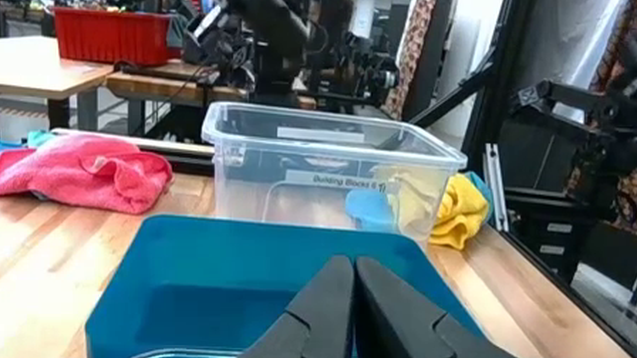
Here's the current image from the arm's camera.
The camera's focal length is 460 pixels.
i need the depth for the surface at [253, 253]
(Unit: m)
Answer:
Close to 0.439m.
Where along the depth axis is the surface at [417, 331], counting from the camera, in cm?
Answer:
I'd say 6.8cm.
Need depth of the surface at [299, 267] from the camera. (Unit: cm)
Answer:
Somewhere near 44.5cm.
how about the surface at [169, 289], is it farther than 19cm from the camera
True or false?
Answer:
true
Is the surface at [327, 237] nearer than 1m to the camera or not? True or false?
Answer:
true
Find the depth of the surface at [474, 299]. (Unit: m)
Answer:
It's 0.500m away.
